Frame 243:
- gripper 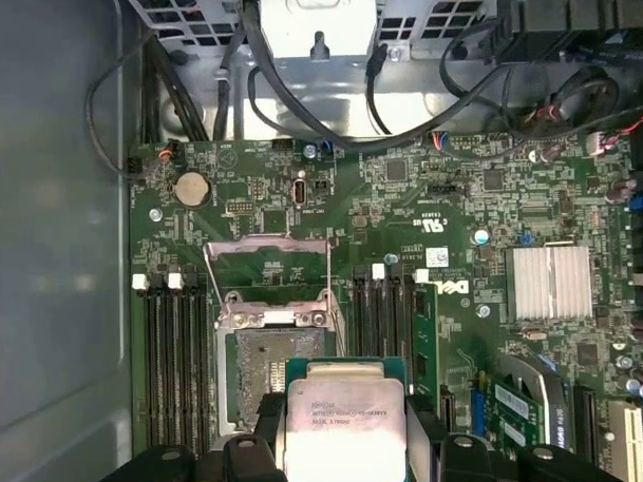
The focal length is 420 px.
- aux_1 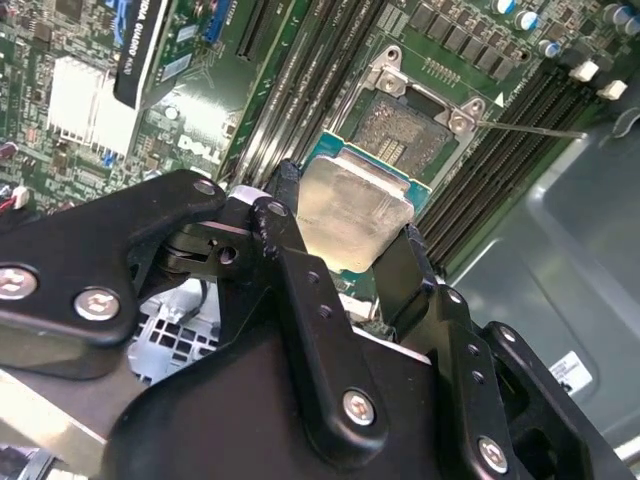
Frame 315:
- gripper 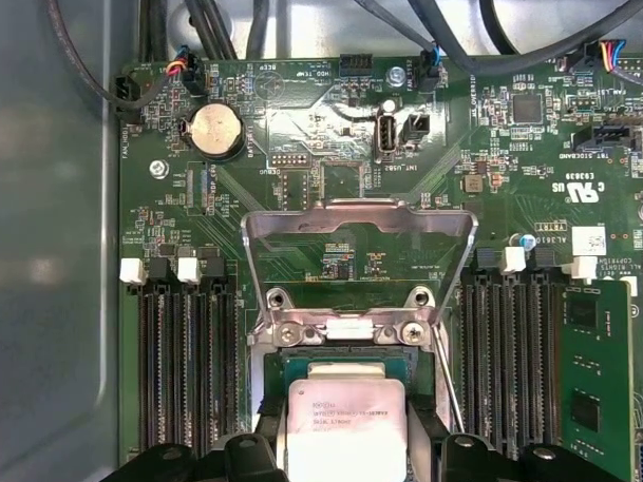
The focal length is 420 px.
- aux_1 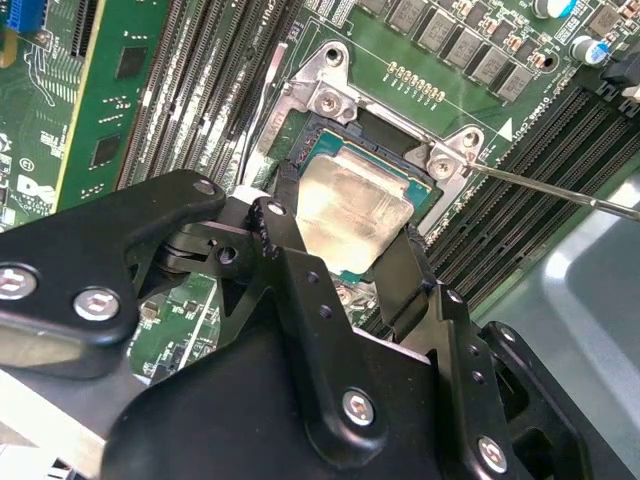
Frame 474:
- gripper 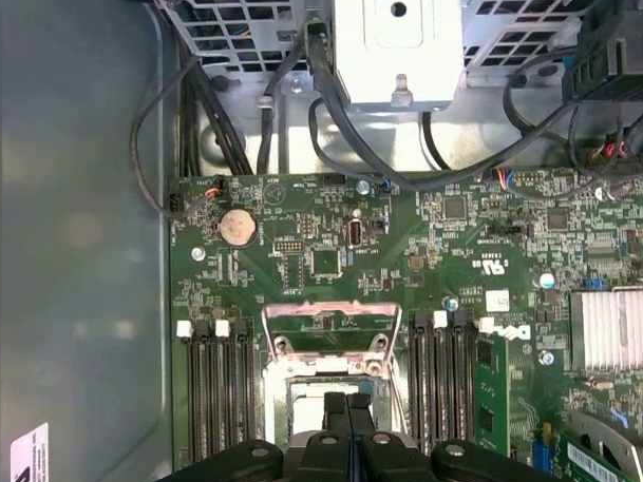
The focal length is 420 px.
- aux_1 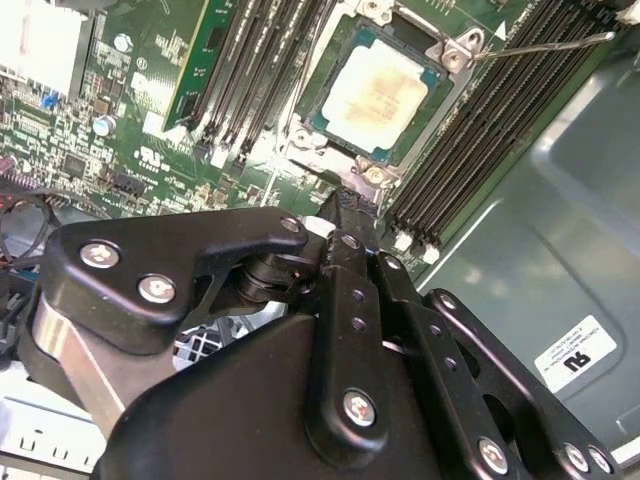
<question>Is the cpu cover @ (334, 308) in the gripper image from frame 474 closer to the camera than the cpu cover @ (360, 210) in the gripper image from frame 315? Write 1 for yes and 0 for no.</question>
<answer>0</answer>
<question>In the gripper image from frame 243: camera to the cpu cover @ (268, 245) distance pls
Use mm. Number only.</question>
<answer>251</answer>
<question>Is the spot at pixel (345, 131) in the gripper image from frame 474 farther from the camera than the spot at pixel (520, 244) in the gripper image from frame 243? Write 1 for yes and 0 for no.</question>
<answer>0</answer>
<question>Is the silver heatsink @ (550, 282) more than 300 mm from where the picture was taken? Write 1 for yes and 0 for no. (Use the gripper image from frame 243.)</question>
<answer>0</answer>
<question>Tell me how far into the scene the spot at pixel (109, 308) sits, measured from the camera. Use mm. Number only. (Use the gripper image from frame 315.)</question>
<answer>158</answer>
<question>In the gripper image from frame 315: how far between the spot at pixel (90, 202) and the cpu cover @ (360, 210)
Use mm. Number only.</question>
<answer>100</answer>
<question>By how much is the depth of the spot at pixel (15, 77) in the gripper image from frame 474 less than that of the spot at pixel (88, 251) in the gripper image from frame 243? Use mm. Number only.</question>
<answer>95</answer>
